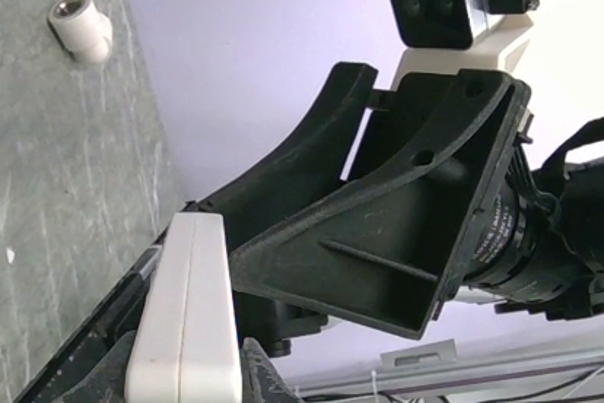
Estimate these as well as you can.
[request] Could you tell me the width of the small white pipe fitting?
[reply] My estimate is 2.2 in.
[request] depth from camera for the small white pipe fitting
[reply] 19.6 in from the camera.
